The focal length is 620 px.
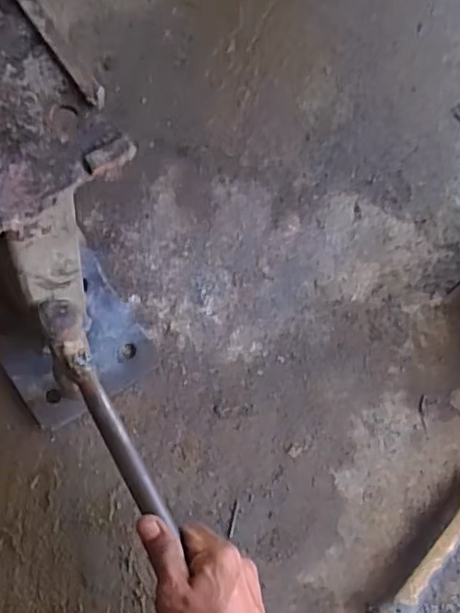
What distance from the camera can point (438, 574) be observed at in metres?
0.540

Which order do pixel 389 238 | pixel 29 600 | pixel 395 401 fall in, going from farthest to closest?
pixel 389 238 → pixel 395 401 → pixel 29 600

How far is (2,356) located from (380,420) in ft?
1.183

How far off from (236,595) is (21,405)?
27.6cm

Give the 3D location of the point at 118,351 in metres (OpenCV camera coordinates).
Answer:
(-0.105, 0.046, 0.581)

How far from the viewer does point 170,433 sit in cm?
56.2

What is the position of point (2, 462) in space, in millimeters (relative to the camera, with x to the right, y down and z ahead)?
(-205, 140, 527)

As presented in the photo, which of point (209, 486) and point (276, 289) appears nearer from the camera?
point (209, 486)

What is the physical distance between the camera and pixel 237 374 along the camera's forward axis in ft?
1.942

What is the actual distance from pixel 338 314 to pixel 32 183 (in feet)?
1.137

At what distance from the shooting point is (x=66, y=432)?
54.4 cm

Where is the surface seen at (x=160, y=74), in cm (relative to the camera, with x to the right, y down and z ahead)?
(-7.3, -21.6, 69.4)

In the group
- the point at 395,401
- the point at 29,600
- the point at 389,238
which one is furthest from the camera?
the point at 389,238

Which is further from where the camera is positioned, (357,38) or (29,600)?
(357,38)

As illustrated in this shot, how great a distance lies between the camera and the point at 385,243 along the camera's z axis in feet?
2.184

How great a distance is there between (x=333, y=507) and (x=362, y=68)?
17.59 inches

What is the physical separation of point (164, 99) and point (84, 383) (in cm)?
33.1

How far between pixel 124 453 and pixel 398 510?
10.76 inches

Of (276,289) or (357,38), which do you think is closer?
(276,289)

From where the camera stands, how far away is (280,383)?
1.946 feet

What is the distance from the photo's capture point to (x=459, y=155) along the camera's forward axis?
71.4 centimetres

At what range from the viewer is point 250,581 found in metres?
0.404

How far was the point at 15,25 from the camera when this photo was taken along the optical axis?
1.325 feet
